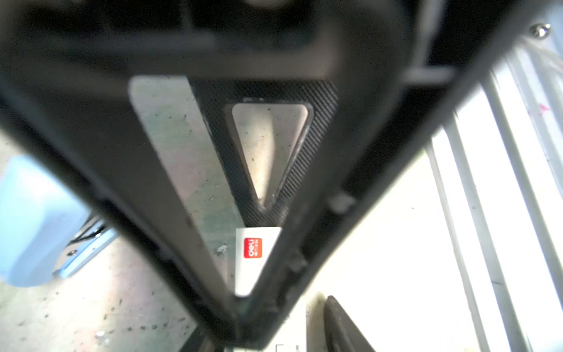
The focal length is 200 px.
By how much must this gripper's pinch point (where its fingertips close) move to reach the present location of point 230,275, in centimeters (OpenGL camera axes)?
(-2.1, 1.1, -0.7)

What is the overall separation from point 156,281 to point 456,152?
0.18m

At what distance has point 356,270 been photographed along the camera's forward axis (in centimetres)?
10.0

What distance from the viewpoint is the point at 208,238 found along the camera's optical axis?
0.10 m

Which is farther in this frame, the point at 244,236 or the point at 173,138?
the point at 173,138

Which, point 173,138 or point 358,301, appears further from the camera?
point 173,138

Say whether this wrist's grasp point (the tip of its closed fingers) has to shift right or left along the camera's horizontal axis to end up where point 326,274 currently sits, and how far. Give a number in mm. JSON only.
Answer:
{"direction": "right", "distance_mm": 28}

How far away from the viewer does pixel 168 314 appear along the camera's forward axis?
0.323 ft

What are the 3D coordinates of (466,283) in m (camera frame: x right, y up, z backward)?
(0.096, -0.042, -0.098)

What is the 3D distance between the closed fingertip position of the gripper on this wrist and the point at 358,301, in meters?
0.04

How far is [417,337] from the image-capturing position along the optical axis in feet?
0.31

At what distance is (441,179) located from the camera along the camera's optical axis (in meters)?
0.11

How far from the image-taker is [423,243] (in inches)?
4.04

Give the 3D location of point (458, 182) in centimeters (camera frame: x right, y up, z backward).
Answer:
(10.2, 0.5, -10.9)

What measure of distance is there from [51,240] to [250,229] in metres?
0.08

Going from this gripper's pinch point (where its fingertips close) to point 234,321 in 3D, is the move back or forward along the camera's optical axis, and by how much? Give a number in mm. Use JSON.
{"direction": "back", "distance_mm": 47}

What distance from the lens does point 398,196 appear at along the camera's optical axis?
4.25 inches

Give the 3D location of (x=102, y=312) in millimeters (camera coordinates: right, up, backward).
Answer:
(-87, -56, -99)

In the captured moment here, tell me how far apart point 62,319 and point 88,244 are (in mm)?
38

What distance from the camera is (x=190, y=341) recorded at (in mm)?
70

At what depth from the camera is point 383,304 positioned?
97mm

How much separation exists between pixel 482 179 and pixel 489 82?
5.9 cm
